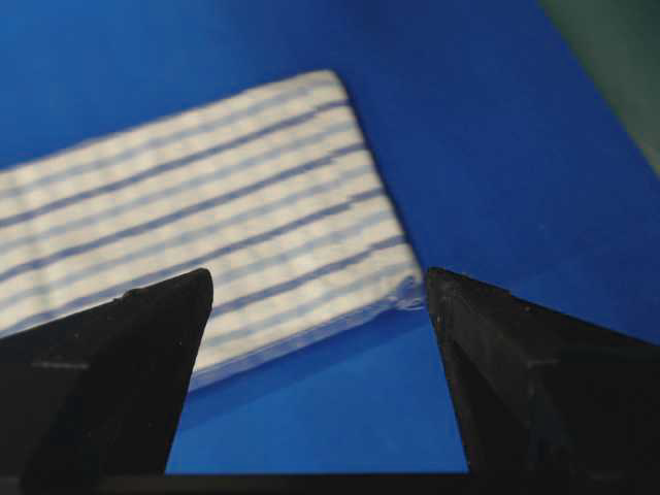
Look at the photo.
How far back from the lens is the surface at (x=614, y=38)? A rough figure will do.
Approximately 13 inches.

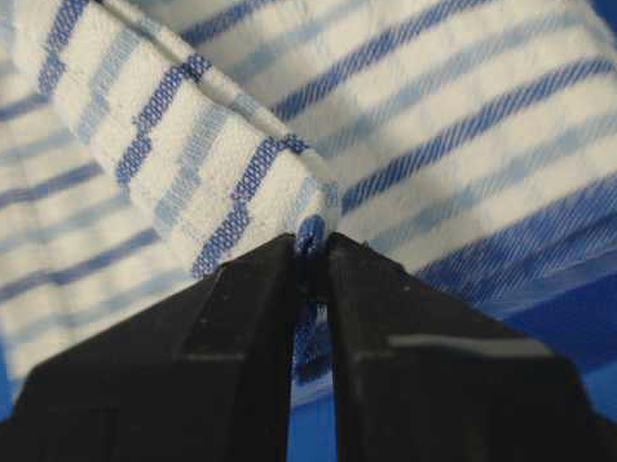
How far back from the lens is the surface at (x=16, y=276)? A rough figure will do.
Approximately 9 inches.

